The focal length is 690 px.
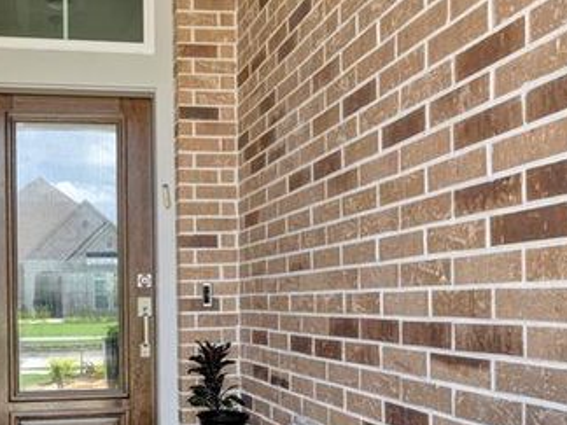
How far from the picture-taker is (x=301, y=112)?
9.25 feet

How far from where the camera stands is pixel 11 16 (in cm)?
334

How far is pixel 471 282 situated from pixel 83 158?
225 centimetres

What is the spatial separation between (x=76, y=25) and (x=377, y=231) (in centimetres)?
204

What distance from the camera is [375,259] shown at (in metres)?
2.21

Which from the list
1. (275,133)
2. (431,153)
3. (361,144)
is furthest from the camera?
(275,133)

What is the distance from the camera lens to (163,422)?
3328mm

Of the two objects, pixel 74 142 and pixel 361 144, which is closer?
pixel 361 144

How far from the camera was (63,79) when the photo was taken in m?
3.33

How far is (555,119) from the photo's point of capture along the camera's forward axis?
5.15 ft

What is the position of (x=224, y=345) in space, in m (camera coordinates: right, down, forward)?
(-0.30, 0.66, 3.41)

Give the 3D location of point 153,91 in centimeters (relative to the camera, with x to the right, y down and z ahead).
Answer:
(-67, -60, 351)

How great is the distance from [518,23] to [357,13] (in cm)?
80

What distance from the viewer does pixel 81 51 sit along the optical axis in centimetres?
339

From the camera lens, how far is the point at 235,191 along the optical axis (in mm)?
3566

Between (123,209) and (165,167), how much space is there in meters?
0.30

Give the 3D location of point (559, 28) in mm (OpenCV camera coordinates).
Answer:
(520, -352, 1581)

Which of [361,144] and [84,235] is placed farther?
[84,235]

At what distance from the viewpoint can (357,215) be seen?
2.33 m

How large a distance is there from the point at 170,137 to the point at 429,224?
186 centimetres

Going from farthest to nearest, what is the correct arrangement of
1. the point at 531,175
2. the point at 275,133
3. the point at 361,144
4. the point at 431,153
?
1. the point at 275,133
2. the point at 361,144
3. the point at 431,153
4. the point at 531,175

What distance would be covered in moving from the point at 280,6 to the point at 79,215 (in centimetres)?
135
